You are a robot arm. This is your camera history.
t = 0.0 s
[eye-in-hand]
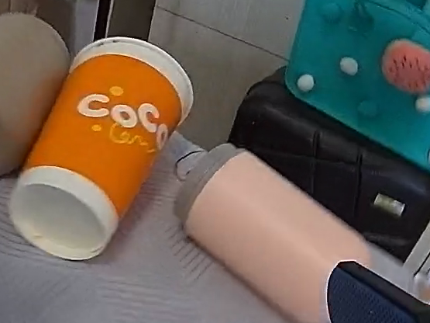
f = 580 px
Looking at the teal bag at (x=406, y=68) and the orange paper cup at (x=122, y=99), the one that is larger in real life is the teal bag.
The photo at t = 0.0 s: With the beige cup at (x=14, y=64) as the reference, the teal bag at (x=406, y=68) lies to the right in the picture.
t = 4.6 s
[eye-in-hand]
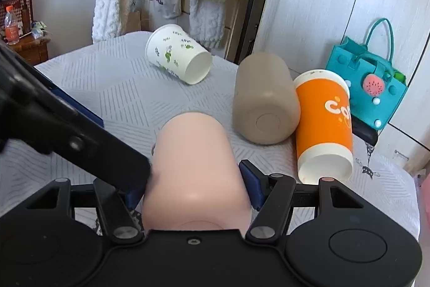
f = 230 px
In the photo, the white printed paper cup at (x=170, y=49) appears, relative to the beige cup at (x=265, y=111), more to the left.
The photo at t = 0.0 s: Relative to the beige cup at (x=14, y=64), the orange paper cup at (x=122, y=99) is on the right in the image.
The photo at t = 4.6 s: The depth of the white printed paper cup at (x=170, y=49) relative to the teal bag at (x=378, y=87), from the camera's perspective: closer.
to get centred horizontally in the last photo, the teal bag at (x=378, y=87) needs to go left.
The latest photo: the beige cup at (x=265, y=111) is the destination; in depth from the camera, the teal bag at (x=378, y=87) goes closer
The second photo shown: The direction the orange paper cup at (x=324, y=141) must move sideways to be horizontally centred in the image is left.
